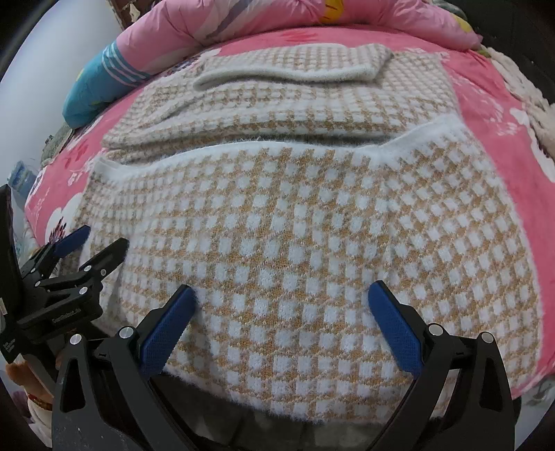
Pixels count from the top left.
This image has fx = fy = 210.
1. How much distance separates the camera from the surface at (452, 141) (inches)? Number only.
4.0
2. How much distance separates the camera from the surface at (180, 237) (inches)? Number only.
4.7
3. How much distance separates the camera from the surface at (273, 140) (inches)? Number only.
5.2
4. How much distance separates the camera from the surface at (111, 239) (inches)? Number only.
5.7
